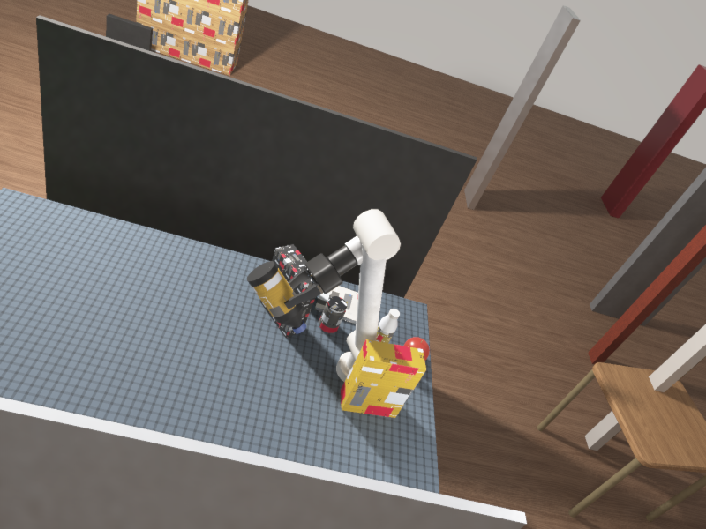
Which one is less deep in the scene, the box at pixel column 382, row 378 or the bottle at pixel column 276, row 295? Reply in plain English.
The bottle is closer to the camera.
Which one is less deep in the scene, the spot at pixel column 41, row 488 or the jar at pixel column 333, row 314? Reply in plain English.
It's the spot at pixel column 41, row 488.
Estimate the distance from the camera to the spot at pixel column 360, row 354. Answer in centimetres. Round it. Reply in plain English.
The camera is 137 centimeters from the spot at pixel column 360, row 354.
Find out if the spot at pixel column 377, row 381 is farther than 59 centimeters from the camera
Yes
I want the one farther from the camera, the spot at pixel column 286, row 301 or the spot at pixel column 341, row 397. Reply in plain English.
That would be the spot at pixel column 341, row 397.
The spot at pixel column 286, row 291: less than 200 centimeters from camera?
Yes
